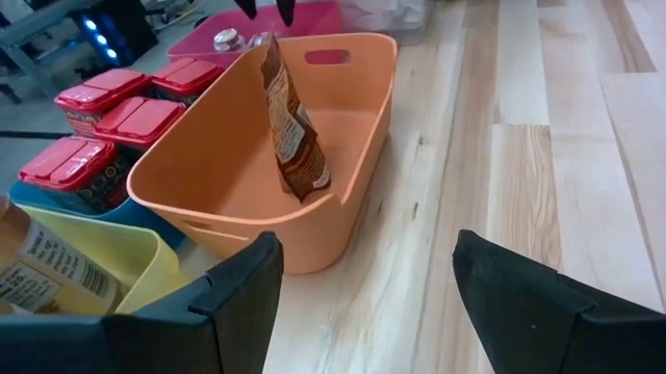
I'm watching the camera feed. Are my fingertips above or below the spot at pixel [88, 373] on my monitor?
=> above
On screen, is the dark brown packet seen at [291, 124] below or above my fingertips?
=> above
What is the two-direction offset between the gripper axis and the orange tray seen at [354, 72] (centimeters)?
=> right 0.6, up 5.2
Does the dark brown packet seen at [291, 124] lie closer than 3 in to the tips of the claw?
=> no
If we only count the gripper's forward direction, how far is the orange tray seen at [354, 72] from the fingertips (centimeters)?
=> 23.5
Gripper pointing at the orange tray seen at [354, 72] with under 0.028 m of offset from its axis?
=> no
